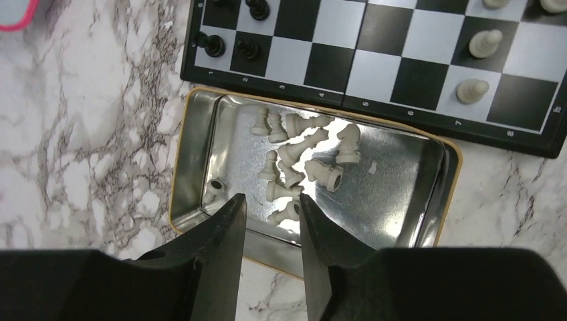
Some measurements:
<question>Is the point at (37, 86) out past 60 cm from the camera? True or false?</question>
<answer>false</answer>
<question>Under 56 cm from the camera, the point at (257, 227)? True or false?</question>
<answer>true</answer>
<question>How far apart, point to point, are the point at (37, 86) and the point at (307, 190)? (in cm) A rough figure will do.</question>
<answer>about 32 cm</answer>
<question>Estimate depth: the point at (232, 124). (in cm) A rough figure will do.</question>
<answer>about 25 cm</answer>
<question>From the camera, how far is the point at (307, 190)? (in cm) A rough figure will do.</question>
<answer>about 24 cm</answer>
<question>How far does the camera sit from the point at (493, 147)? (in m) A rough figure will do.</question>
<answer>about 0.20 m</answer>
